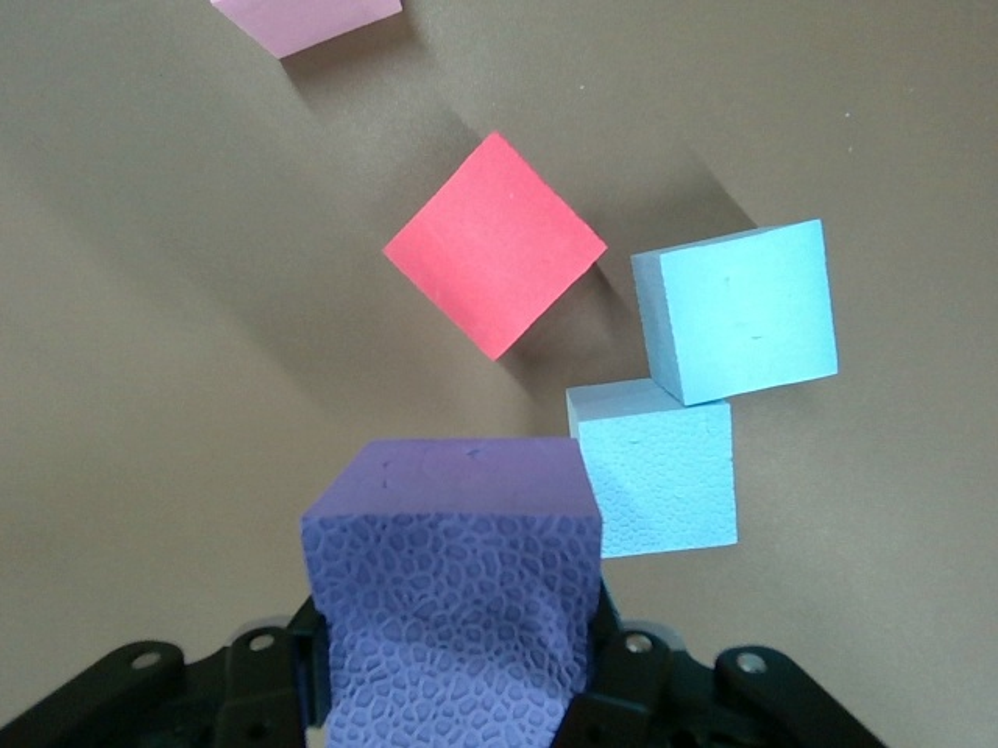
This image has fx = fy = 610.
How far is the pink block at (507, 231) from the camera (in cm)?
22.5
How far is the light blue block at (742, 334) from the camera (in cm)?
23.5
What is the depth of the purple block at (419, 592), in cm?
12.8
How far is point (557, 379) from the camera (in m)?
0.296
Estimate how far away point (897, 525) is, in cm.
30.5
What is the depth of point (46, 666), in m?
0.333
